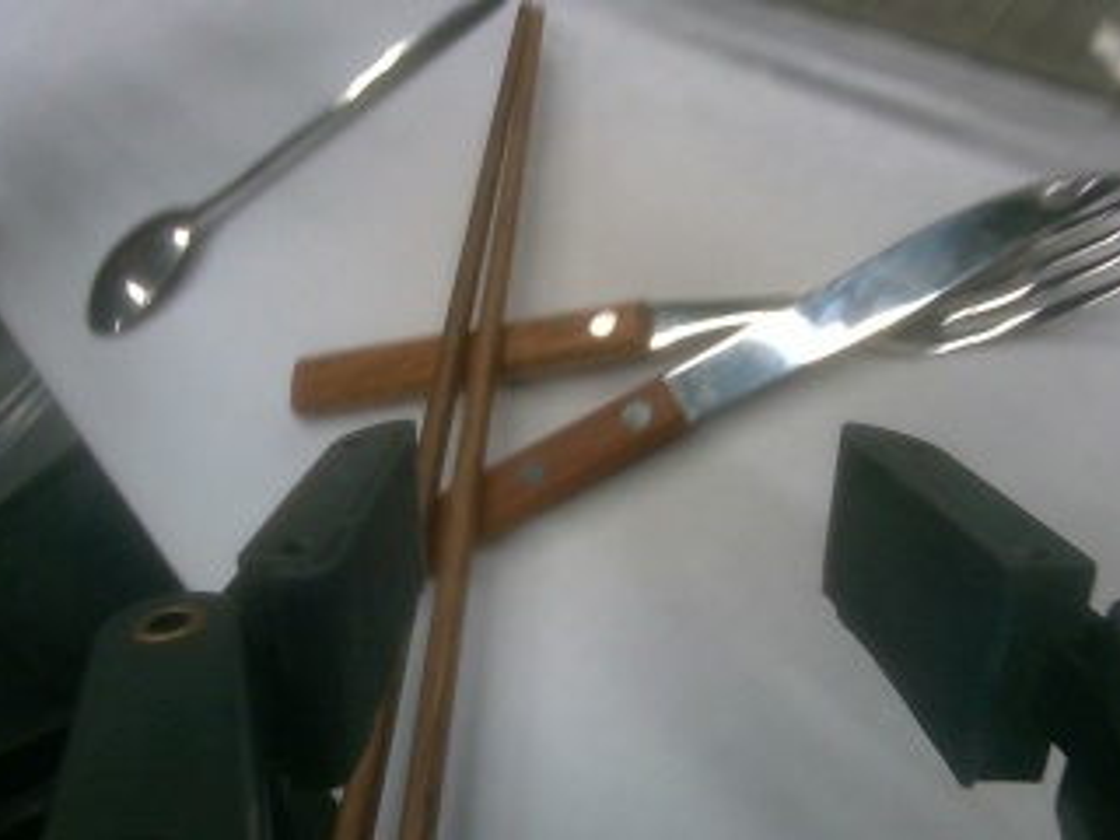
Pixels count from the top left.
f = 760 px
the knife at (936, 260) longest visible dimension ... 6 inches
